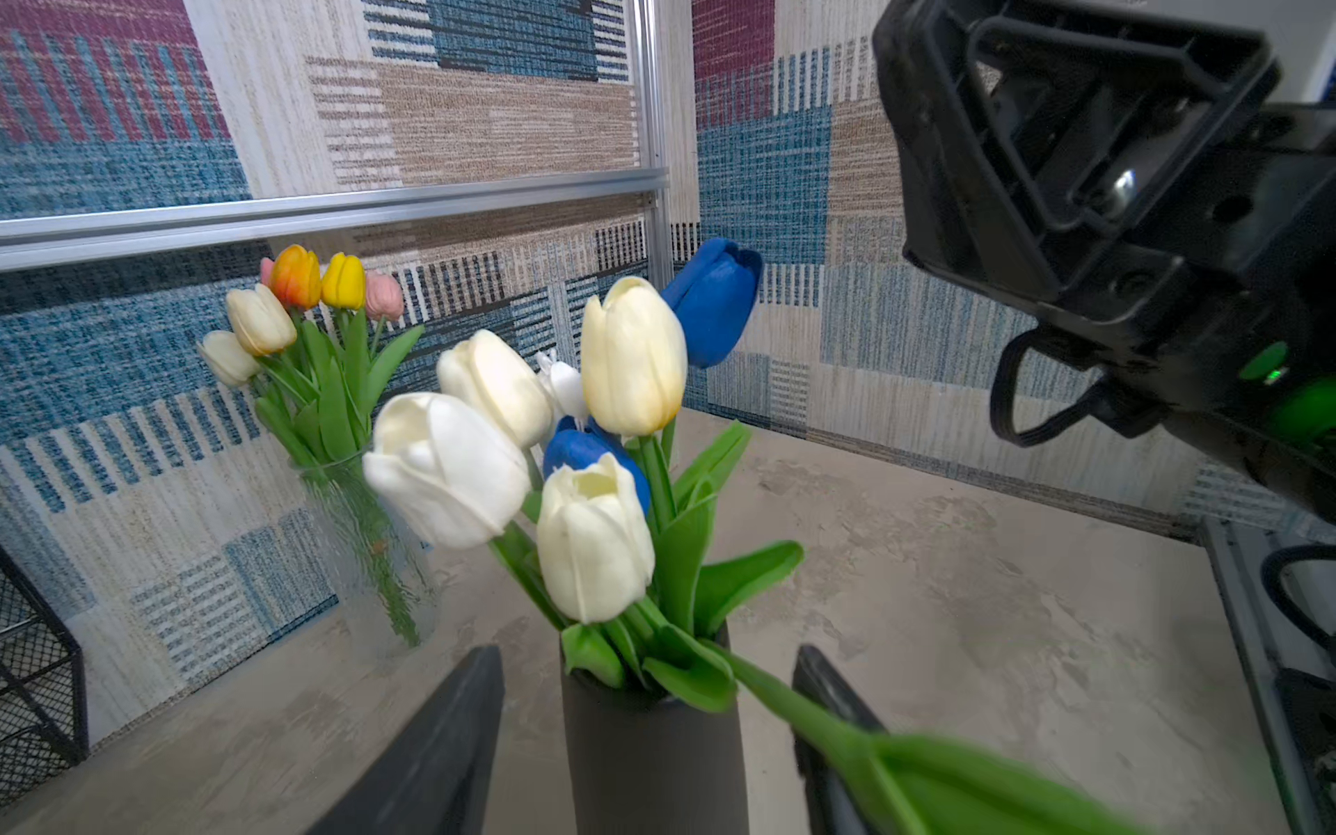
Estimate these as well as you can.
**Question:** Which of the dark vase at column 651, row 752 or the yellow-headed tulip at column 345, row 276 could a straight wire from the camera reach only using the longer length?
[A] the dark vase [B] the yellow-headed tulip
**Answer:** B

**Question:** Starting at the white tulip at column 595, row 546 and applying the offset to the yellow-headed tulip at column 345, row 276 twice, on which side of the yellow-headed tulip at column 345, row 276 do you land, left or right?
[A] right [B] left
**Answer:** B

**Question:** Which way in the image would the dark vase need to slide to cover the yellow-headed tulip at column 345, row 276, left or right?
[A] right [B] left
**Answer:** B

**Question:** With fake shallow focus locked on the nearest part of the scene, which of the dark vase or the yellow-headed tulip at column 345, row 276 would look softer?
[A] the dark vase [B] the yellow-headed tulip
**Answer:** B

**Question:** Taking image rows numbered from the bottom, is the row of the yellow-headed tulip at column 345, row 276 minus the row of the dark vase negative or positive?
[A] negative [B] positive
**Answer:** B

